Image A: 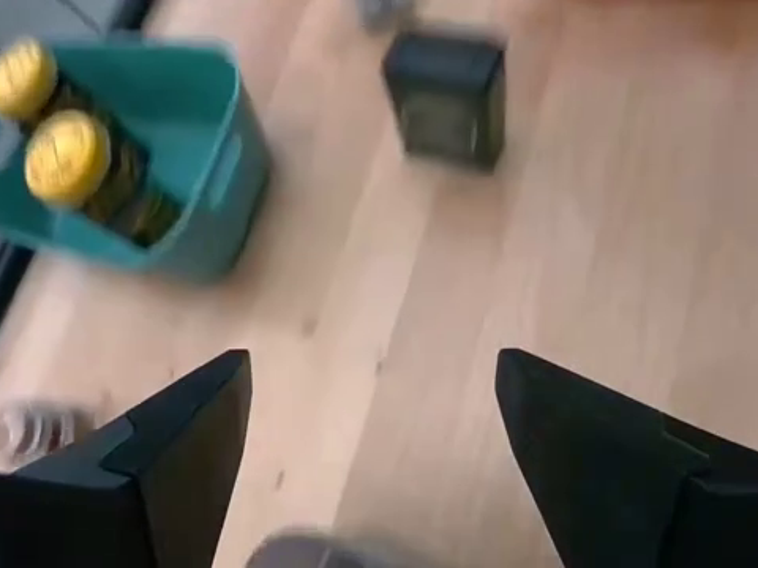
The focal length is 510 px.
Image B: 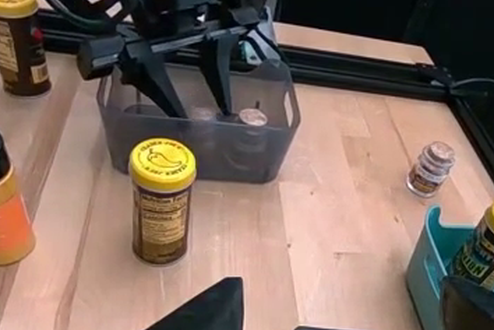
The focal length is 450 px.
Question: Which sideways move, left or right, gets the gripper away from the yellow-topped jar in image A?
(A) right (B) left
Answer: (A) right

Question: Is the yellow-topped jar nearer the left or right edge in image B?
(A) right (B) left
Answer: (B) left

